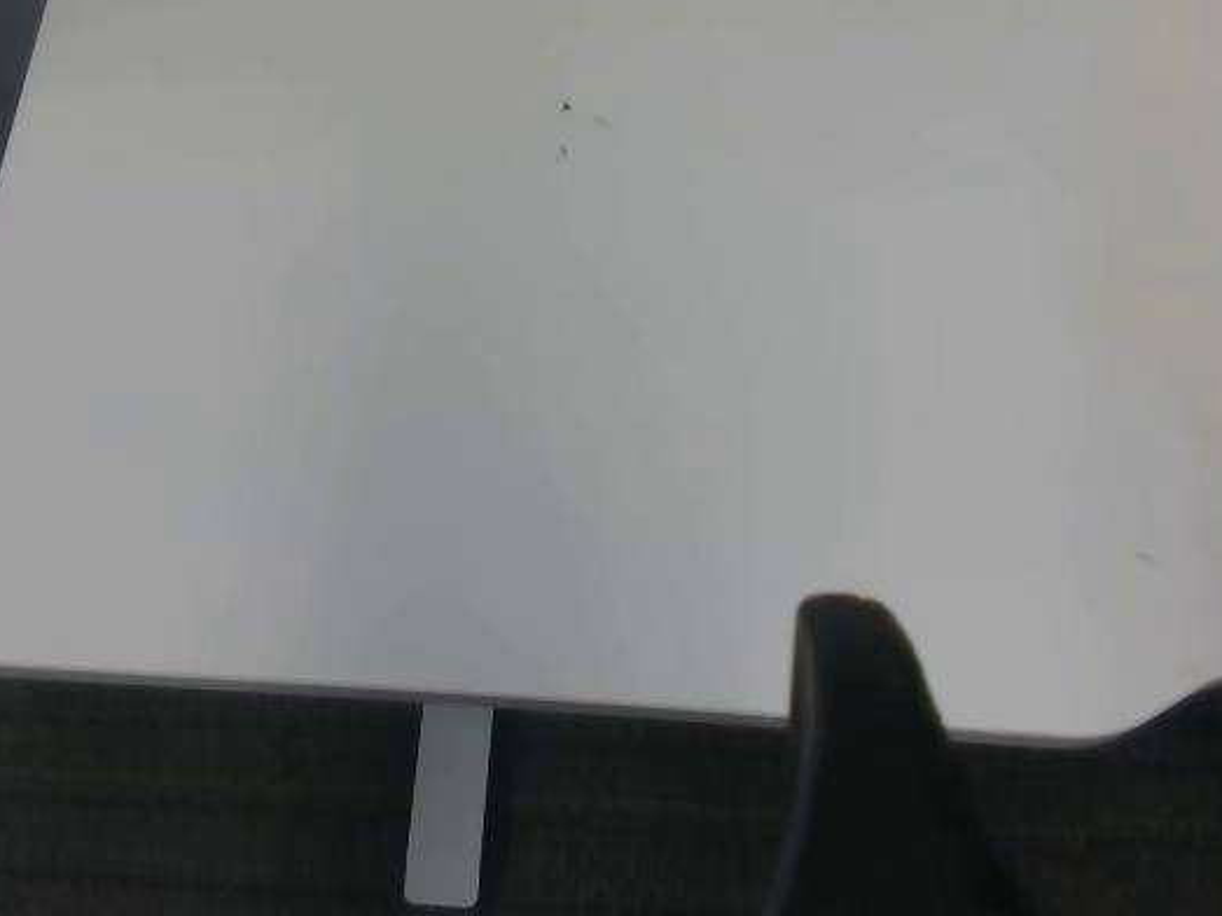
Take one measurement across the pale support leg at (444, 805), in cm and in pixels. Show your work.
Physical size ≈ 6.5 cm
Edges: (414, 802), (483, 809)
Size in the image = √((483 − 414)² + (809 − 802)²) = 69 px
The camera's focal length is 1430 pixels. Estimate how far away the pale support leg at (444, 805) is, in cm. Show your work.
Depth = focal length × physical size / size in the image = 1430 × 6.5 / 69 = 134.7 cm
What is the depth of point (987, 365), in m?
0.520
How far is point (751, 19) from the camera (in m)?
0.592
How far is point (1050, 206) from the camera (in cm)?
54.9
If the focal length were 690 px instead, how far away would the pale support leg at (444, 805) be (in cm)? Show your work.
Depth = focal length × physical size / size in the image = 690 × 6.5 / 69 = 65.0 cm
